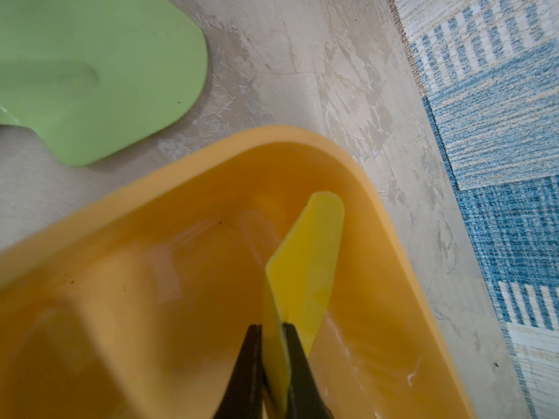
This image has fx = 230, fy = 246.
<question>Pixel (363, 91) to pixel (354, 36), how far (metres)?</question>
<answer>0.046 metres</answer>
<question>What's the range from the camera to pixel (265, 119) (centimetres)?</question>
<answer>14.6 centimetres</answer>
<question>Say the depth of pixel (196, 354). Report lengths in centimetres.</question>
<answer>11.1 centimetres</answer>
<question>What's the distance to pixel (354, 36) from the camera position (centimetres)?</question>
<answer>20.5 centimetres</answer>
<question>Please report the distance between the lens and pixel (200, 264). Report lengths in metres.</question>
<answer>0.117 metres</answer>
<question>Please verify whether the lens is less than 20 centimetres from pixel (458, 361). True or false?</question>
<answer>false</answer>
